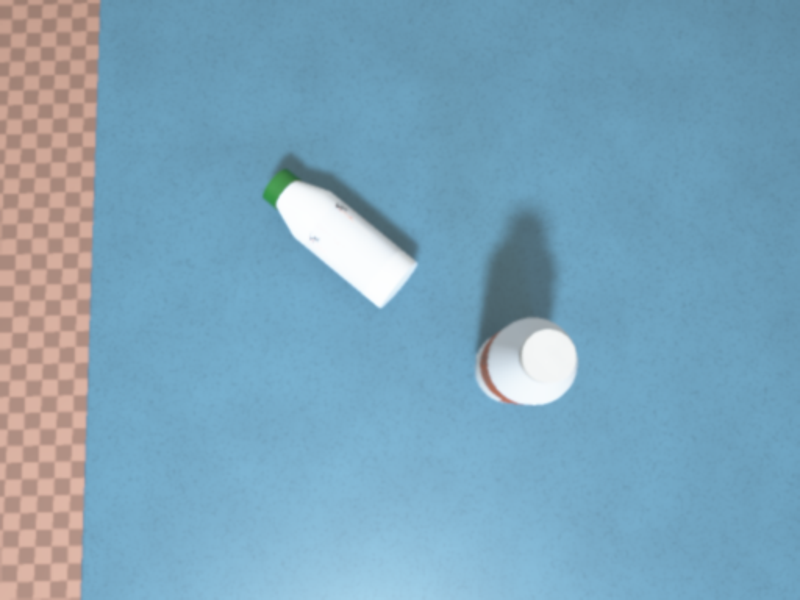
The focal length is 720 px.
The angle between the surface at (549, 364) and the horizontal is 0 deg.
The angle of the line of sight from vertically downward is 8 deg.
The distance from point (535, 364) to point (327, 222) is 20.1 cm.
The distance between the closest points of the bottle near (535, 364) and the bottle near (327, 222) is 7.7 cm.
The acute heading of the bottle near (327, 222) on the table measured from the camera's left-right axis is 40 deg.
